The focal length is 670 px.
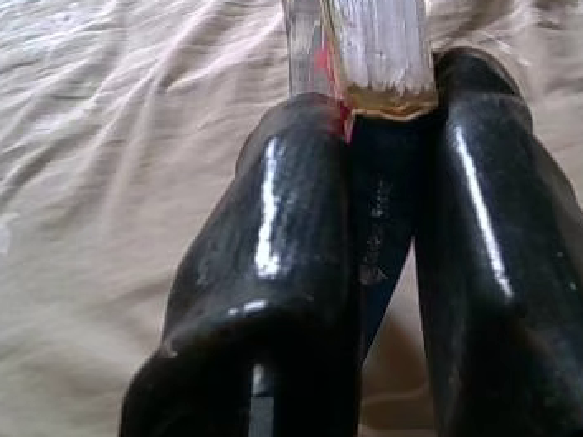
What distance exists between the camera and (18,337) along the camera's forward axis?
373 millimetres

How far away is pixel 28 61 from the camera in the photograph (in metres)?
0.549

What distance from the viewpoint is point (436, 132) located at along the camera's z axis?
77mm

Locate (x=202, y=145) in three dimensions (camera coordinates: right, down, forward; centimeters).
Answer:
(-5.6, -4.6, 42.3)

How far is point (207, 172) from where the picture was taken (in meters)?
0.407

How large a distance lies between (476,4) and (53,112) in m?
0.308

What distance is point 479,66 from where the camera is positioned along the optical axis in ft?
0.274

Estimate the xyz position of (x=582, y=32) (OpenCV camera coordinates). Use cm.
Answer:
(18.0, -11.6, 39.2)

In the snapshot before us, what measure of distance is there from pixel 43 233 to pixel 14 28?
0.260 metres

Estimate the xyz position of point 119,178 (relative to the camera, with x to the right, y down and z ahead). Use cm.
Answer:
(-10.7, -2.5, 42.7)

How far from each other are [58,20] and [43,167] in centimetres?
18.3

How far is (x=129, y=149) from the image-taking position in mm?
442

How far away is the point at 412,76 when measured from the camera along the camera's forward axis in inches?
3.06

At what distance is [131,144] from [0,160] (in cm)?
10.0

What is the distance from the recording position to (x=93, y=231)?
406mm

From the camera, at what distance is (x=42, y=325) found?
37.3 centimetres
